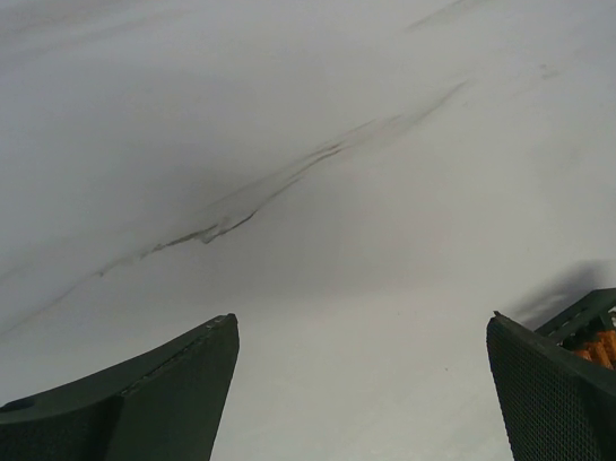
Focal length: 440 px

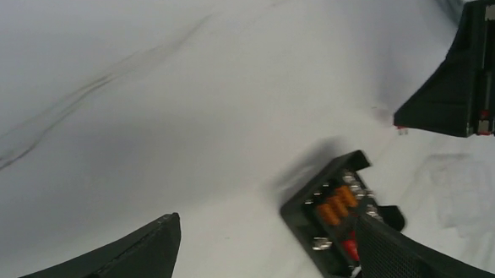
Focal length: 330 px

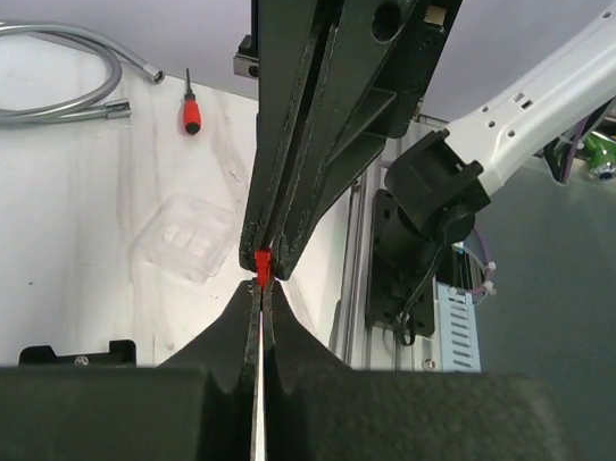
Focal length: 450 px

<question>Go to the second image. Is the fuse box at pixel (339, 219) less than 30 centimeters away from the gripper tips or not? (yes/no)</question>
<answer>Yes</answer>
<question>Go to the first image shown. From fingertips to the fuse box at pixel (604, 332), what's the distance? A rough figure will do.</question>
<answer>About 19 centimeters</answer>
